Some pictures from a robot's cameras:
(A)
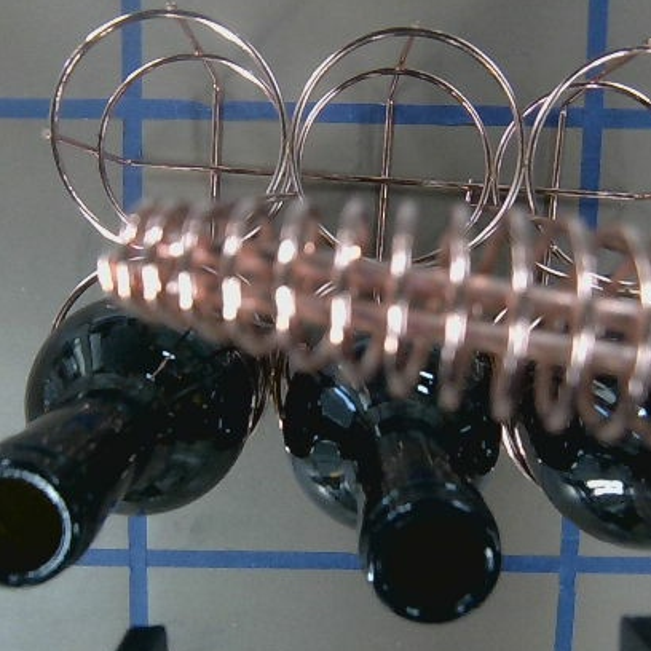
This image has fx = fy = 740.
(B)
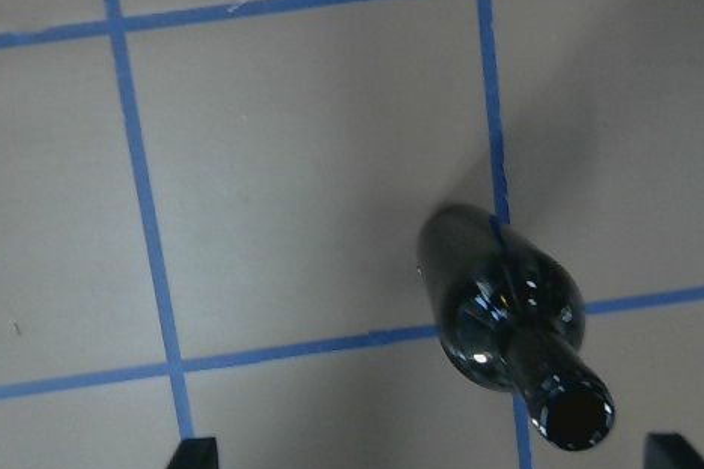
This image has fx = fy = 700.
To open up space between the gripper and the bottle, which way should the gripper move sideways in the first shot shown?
right

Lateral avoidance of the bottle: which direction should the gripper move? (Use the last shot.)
left

